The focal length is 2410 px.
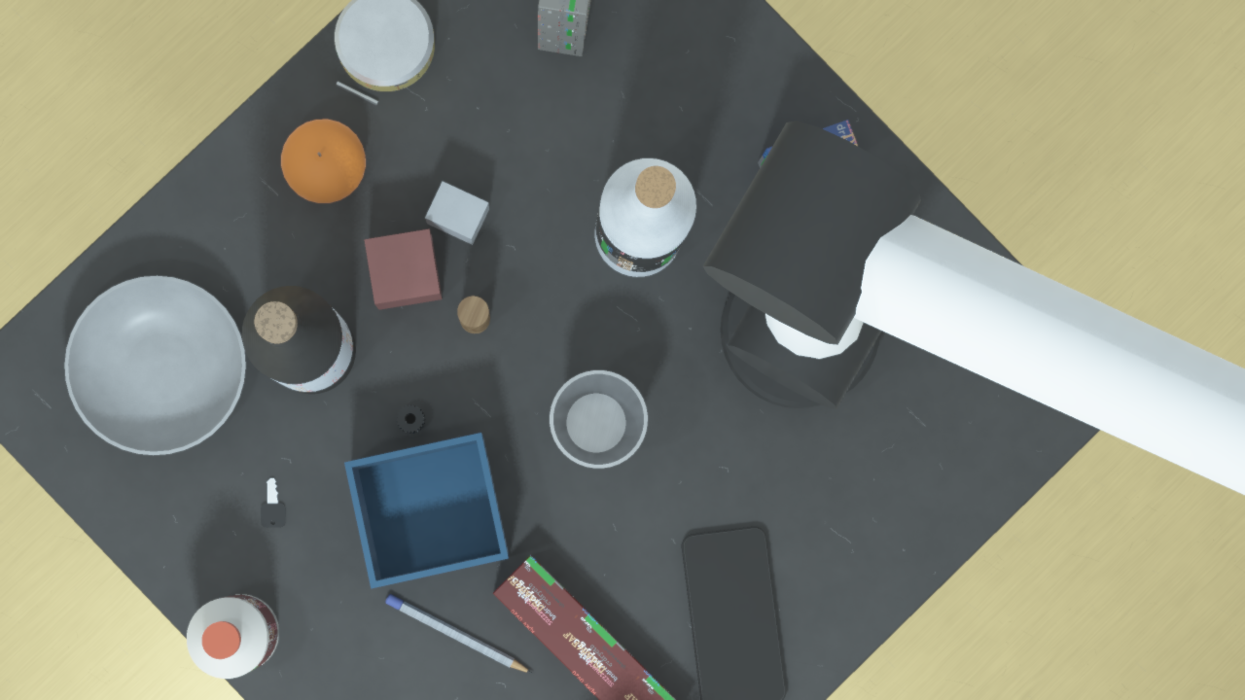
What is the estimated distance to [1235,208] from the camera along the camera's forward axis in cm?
302.7

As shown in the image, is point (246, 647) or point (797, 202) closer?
point (797, 202)

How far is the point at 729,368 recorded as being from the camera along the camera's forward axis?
6.862 feet

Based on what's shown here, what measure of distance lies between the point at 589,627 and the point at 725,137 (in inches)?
17.42

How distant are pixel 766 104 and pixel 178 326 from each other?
546mm

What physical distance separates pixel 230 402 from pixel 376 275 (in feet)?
0.545

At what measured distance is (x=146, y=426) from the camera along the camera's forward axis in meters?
2.059

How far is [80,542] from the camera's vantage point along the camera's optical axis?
2944mm

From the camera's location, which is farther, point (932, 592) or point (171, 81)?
point (171, 81)

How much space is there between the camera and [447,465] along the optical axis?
6.803ft

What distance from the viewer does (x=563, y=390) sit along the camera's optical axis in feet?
6.574

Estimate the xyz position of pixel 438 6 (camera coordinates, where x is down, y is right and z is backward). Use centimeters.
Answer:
(-30.1, -16.1, -210.4)

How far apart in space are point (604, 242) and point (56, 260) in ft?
3.899

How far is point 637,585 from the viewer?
6.809 ft

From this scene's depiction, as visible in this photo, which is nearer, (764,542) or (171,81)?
(764,542)

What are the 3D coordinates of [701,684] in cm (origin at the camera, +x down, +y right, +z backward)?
(28.7, 6.8, -206.3)

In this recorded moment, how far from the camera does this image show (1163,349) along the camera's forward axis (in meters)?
1.615

